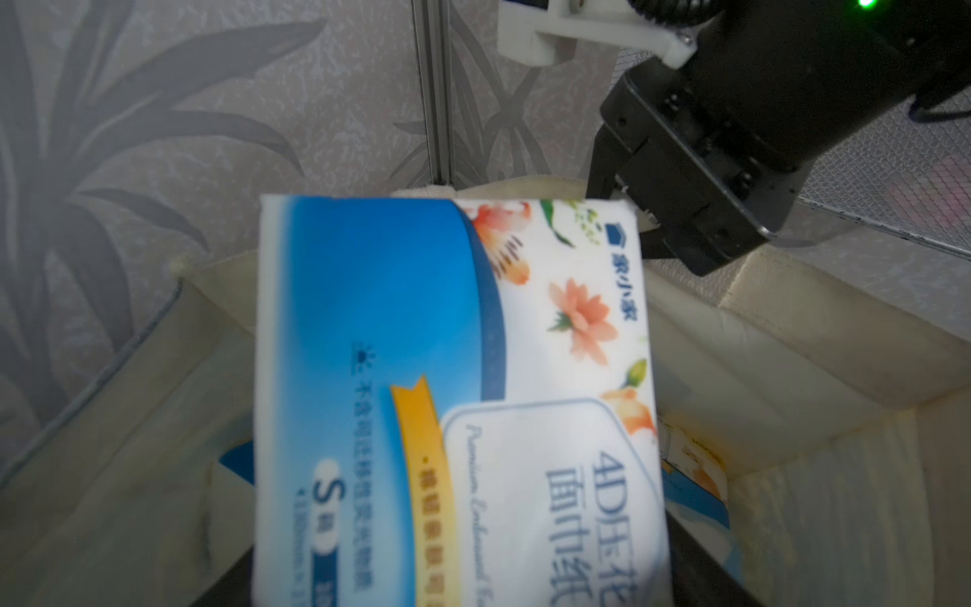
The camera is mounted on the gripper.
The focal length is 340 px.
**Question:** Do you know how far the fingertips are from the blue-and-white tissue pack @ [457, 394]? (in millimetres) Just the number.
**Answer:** 51

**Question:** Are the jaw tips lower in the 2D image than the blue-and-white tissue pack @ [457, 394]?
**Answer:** yes

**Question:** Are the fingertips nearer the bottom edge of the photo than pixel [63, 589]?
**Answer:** no

